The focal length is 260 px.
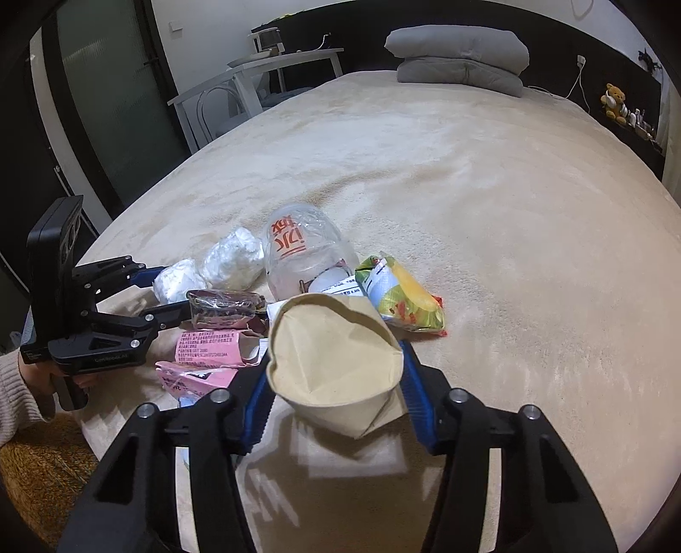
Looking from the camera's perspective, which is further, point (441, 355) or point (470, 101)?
point (470, 101)

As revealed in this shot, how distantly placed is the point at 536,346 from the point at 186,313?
266mm

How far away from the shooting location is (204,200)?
351mm

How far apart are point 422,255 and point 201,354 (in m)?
0.18

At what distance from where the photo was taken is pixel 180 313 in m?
0.18

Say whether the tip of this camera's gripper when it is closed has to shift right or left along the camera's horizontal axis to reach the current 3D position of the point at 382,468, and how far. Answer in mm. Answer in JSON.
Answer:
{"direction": "right", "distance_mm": 24}

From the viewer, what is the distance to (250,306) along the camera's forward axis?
0.17 m

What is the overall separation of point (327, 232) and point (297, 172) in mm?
213

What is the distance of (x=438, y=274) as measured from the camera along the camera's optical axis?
193 millimetres

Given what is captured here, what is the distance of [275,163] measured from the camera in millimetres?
387

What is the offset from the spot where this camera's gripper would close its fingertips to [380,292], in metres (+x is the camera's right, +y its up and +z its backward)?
(0.024, 0.030, -0.020)

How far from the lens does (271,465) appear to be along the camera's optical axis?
12.7 cm

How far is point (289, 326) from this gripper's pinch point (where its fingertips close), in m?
0.04

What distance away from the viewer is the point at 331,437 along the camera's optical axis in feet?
0.44

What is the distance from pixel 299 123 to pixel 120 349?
0.62m

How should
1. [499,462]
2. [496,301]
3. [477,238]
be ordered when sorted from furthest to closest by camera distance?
1. [477,238]
2. [496,301]
3. [499,462]

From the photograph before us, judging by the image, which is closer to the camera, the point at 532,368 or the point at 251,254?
the point at 532,368

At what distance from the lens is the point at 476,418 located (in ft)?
0.20

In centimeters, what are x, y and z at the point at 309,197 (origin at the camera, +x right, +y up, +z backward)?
(-3.0, 9.3, -27.6)

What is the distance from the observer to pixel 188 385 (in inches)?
5.20

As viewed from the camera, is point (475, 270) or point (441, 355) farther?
point (475, 270)

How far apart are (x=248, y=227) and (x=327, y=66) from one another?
1.77 m

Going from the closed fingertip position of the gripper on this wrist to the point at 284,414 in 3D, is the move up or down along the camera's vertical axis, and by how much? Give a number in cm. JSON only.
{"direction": "down", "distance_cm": 4.7}

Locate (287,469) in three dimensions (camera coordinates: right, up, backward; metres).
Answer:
(-0.029, -0.112, -0.124)

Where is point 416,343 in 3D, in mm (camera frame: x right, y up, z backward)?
(52, -40, -164)

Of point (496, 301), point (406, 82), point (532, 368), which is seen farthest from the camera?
point (406, 82)

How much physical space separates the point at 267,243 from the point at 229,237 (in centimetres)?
5.5
